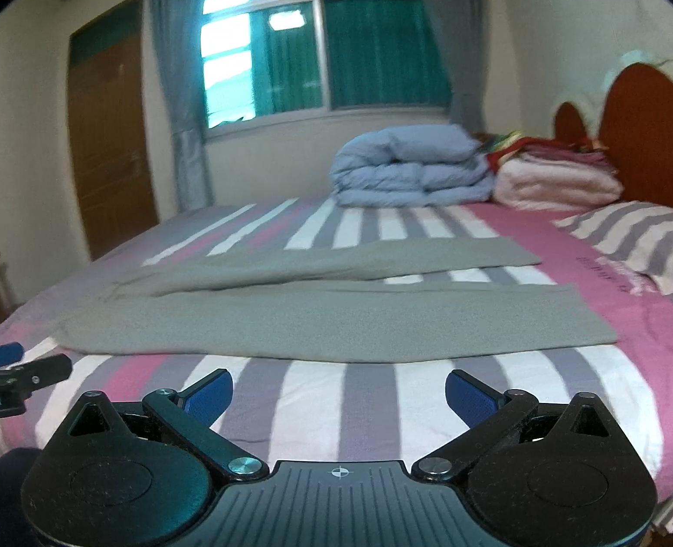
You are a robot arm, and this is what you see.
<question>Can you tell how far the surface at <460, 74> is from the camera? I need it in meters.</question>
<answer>That's 1.53 metres.</answer>
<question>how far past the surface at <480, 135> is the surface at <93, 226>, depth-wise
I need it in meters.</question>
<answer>Roughly 0.79 metres farther from the camera.</answer>
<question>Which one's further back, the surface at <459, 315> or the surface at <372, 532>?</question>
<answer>That would be the surface at <459, 315>.</answer>
